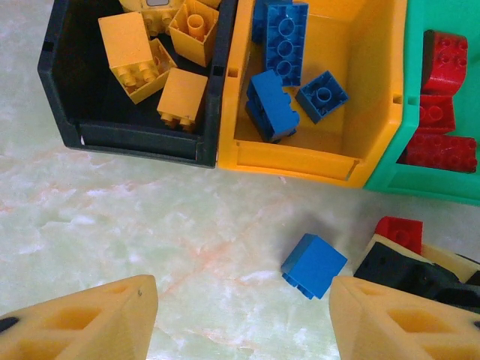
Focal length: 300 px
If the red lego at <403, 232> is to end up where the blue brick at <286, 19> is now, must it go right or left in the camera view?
Left

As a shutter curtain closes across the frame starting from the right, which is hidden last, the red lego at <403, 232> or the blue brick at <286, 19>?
The blue brick

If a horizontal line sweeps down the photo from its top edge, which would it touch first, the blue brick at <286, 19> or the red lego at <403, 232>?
The blue brick

